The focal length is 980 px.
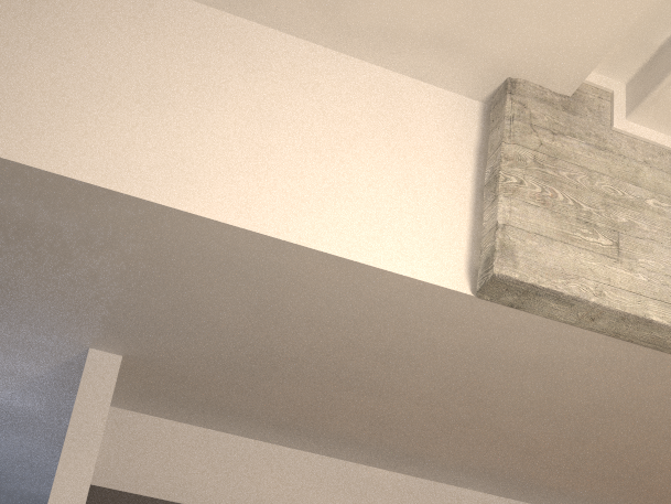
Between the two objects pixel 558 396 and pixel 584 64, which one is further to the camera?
pixel 558 396

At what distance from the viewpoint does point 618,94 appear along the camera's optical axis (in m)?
3.67

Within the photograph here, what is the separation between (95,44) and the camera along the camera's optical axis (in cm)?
327

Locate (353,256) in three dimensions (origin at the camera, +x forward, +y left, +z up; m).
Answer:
(3.21, -0.06, -0.02)

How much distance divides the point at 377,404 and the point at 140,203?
1.59 metres

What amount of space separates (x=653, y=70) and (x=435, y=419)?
67.8 inches

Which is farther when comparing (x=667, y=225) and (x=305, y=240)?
(x=667, y=225)

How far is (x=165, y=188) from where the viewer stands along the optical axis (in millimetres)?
3106

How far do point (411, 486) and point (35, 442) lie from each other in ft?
6.72

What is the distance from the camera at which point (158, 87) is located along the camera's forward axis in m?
3.27

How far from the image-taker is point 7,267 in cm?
357

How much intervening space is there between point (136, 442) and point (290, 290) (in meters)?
1.61

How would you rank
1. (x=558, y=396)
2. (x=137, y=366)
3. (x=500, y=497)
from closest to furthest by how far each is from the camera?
1. (x=558, y=396)
2. (x=137, y=366)
3. (x=500, y=497)

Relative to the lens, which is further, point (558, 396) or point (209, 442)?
point (209, 442)

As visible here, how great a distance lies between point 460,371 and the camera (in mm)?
3807

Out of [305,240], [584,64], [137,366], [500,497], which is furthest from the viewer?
[500,497]

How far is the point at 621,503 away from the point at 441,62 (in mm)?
2639

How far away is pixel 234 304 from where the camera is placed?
3583 millimetres

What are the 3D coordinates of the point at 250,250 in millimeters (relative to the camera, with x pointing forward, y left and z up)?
(3238, 278, 1)

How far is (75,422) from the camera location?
3923 mm

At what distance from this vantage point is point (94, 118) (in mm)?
3140

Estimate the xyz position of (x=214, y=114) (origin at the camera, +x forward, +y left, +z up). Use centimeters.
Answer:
(329, 40, 45)

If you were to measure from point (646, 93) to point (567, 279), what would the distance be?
31.5 inches
